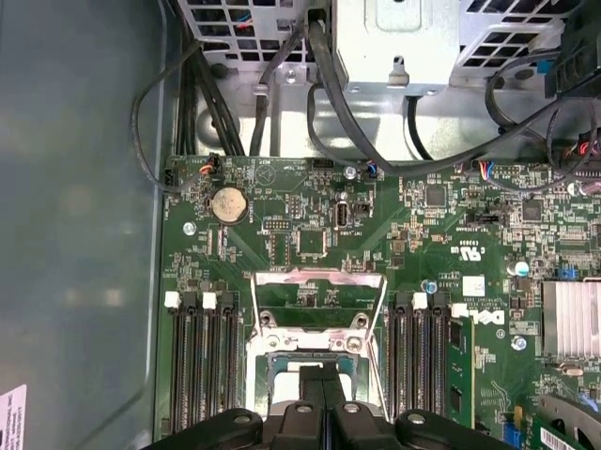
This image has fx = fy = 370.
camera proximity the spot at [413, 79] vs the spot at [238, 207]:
The spot at [413, 79].
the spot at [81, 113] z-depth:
0.14 metres.
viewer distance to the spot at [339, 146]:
0.24 metres.
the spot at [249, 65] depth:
0.24 metres.
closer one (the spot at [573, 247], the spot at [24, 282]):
The spot at [24, 282].
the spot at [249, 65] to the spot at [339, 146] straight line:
0.08 metres.
